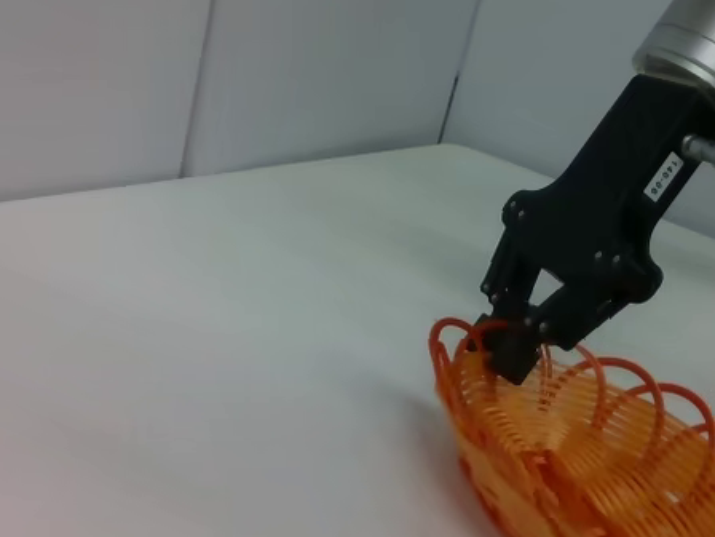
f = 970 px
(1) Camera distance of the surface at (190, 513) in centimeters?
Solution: 32.0 cm
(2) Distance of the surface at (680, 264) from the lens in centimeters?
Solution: 73.3 cm
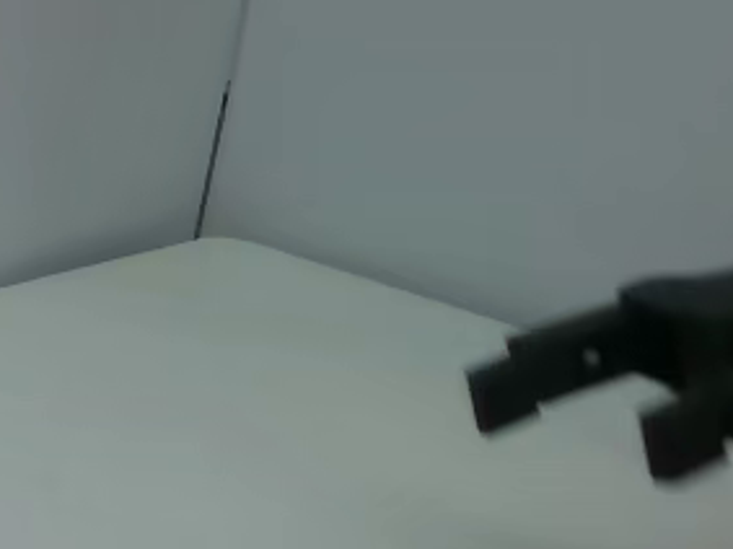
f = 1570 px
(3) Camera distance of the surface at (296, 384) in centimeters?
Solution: 68.9 cm
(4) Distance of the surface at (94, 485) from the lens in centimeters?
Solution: 53.4 cm
